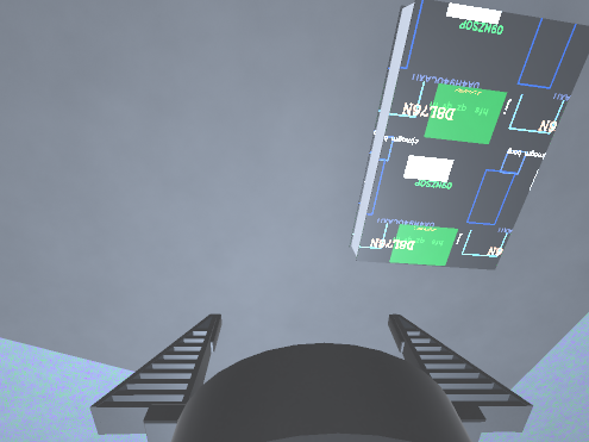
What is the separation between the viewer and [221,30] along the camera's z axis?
0.25 metres

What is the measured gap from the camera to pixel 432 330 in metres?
0.40

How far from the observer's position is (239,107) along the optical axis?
27.3cm

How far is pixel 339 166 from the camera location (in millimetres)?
301

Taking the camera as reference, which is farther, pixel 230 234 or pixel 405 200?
pixel 230 234

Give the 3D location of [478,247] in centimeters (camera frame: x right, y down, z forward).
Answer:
(18.1, 2.6, 31.7)

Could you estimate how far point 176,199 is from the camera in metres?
0.30

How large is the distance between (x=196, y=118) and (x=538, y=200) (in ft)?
1.14

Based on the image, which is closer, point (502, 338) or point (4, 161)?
point (4, 161)

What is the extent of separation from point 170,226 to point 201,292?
0.08 meters

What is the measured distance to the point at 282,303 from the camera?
36.1 cm

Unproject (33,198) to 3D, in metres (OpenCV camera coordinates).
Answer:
(-0.238, -0.021, 0.290)

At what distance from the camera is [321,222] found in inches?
12.74

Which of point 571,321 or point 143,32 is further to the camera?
point 571,321

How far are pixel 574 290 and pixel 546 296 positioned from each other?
0.108 feet

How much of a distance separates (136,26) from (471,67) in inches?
10.21

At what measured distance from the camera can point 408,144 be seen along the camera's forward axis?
0.27 m
